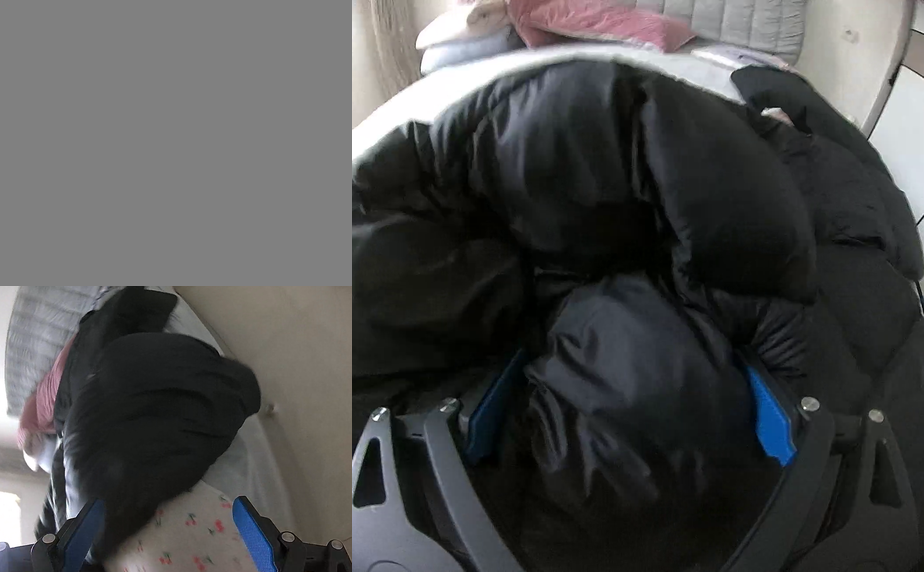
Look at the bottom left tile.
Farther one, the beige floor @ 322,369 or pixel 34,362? Pixel 34,362, it's more distant.
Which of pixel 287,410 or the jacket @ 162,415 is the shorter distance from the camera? Pretty sure it's the jacket @ 162,415.
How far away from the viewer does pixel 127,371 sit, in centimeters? Depth: 18.2 centimeters.
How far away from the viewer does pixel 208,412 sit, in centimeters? Approximately 18.8 centimeters.
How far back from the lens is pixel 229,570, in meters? The depth is 0.141 meters.
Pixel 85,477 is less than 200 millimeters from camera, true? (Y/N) Y
